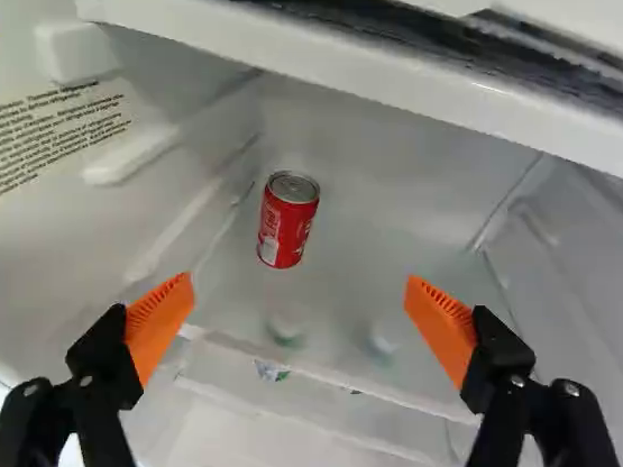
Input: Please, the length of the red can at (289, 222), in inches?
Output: Approx. 4.4in.
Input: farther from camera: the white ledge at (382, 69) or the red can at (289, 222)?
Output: The red can.
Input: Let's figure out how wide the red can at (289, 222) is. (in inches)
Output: Approx. 2.1in.
